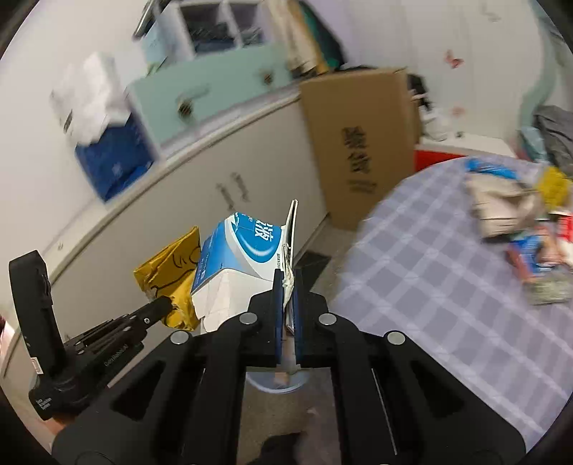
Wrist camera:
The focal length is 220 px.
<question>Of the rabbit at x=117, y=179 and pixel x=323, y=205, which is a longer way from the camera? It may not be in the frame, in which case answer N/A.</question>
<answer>N/A</answer>
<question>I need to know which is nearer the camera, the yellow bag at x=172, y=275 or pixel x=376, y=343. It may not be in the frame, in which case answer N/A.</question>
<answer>pixel x=376, y=343</answer>
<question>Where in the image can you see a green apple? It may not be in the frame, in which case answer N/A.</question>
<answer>N/A</answer>
